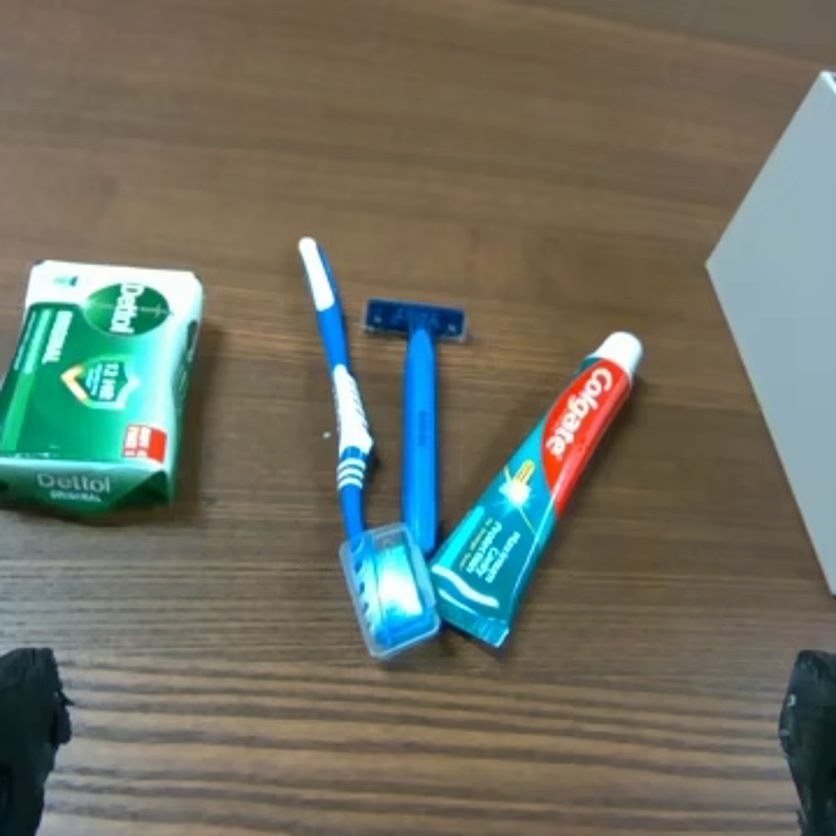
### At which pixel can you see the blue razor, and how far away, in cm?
(419, 395), 27.4 centimetres

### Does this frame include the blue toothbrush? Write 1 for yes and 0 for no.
1

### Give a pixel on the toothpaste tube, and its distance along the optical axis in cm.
(542, 486), 25.3 centimetres

